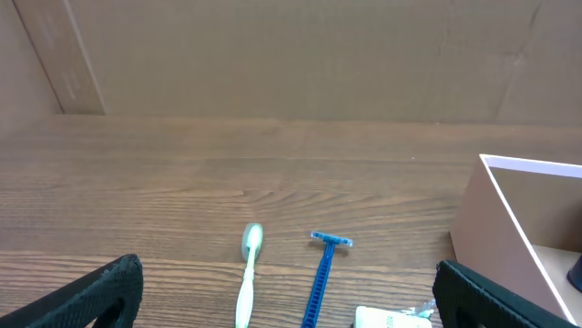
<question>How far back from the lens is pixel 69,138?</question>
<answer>53.9 cm</answer>
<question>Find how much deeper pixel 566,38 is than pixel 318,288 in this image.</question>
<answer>24.4 cm</answer>
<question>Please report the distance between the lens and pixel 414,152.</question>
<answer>49.8 cm</answer>
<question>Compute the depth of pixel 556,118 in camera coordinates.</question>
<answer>58.7 cm</answer>
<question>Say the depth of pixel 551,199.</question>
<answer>28.3 cm</answer>
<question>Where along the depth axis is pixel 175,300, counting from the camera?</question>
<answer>26.6 cm</answer>
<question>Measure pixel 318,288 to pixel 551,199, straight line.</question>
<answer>23.8 cm</answer>
